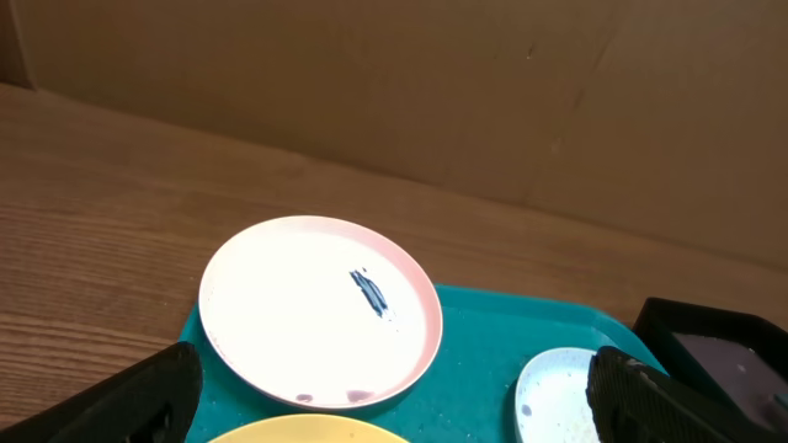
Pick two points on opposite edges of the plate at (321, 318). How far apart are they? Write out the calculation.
Real span ≈ 18.0 cm
Edges: (200, 312), (440, 312)
Span in pixels = 440 - 200 = 240 px
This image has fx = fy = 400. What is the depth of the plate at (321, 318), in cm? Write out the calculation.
Distance = focal length × real span / span in pixels = 400 × 18.0 / 240 = 30.0 cm
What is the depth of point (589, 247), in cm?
59.5
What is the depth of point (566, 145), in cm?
61.2
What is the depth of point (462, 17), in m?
0.509
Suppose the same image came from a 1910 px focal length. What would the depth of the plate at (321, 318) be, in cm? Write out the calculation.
Distance = focal length × real span / span in pixels = 1910 × 18.0 / 240 = 143.2 cm
